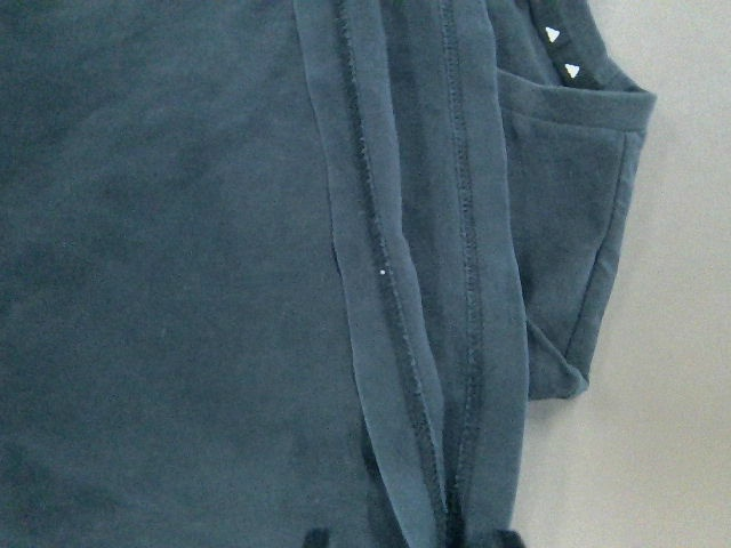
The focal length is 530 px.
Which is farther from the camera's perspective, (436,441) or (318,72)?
(318,72)

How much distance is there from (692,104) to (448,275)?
0.472 ft

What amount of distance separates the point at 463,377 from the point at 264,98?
0.132m

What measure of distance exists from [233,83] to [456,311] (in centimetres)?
12.4

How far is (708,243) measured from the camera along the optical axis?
23.3cm

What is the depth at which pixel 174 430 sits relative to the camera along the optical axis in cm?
18.5

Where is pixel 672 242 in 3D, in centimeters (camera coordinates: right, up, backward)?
(13.3, 1.3, -23.0)

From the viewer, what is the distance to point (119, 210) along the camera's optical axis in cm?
19.5

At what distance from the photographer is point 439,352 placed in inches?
7.82

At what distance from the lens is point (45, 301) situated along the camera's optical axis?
18.8 centimetres

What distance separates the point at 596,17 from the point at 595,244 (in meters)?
0.105

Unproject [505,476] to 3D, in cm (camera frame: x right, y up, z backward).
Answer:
(5.0, -7.4, -19.0)

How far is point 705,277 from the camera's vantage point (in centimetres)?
23.1

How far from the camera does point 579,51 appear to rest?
0.228 m

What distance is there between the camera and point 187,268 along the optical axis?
195 mm

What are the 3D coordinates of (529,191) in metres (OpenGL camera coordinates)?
(0.067, 0.034, -0.219)

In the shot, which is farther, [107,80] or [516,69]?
[516,69]

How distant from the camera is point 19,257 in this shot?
0.188 meters

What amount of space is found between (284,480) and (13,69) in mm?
182

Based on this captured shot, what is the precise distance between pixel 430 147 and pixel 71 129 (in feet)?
0.447

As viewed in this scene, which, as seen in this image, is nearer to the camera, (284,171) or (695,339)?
(284,171)
